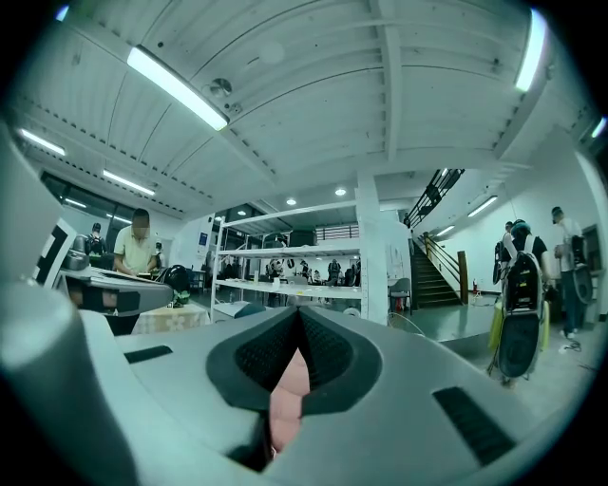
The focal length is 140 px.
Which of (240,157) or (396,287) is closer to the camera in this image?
(240,157)

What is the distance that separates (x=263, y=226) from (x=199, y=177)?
1.83 meters

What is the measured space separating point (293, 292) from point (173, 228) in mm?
4800

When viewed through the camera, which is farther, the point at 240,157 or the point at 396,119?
the point at 240,157

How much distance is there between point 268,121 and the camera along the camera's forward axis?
139.5 cm

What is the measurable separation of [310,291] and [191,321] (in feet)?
3.78

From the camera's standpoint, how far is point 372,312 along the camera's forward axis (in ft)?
4.39

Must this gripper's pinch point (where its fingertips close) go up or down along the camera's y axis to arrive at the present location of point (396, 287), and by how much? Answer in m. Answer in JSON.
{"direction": "down", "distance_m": 0.913}

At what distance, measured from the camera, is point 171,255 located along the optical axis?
11.657ft

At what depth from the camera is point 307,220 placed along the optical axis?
180.0cm

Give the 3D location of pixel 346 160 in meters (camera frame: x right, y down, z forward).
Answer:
(0.678, -1.190, 1.996)

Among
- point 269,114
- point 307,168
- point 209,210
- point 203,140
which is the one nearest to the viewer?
point 269,114

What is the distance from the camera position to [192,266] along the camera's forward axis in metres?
4.15

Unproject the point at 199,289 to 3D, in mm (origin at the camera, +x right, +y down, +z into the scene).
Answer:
(-3497, 1780, 4138)

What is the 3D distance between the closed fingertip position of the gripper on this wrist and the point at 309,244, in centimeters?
134.2

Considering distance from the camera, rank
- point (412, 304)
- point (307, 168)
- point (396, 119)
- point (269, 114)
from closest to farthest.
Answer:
point (396, 119) < point (269, 114) < point (307, 168) < point (412, 304)

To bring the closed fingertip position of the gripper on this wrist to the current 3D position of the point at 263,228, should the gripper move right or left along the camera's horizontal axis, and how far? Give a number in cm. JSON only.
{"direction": "left", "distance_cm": 58.3}

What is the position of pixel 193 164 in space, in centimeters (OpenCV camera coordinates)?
(-190.9, -129.1, 199.1)

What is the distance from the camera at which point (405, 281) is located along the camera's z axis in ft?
7.97

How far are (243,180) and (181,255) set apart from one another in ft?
11.55

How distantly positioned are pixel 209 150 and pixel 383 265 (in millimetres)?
2837

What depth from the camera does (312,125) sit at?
4.832 feet

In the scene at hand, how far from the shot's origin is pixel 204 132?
1424 millimetres

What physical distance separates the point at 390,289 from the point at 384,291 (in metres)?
1.45

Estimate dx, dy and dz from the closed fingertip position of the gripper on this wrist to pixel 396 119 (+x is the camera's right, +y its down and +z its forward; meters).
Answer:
(0.996, -1.302, 0.967)

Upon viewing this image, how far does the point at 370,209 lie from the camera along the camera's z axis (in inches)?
64.67

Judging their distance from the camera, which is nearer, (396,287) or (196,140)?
(196,140)
